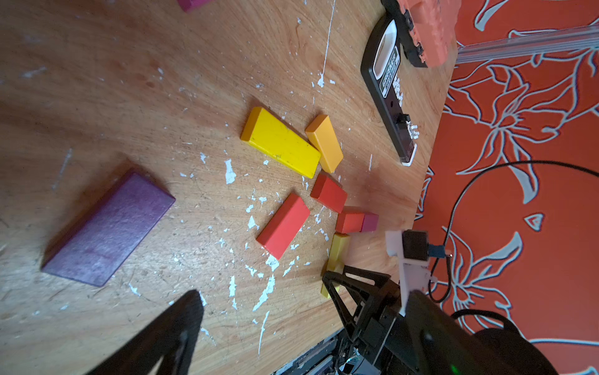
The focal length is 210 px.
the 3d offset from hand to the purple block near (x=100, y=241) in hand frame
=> left: 11.1 cm; up: 0.9 cm; forward: 2.7 cm
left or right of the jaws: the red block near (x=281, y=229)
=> left
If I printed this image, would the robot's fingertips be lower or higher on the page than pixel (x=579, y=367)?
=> higher
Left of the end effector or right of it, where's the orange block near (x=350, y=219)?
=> right
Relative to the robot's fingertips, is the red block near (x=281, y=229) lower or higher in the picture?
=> higher
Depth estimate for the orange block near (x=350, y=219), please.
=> 31.6 cm
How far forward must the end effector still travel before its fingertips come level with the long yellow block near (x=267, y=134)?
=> 11.5 cm
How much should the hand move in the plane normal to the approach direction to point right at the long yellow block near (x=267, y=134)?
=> left: 3.0 cm; up: 4.0 cm
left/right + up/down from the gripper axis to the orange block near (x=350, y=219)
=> right: 7.2 cm; down: 10.2 cm
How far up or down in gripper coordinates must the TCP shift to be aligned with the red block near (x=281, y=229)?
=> down: 5.0 cm
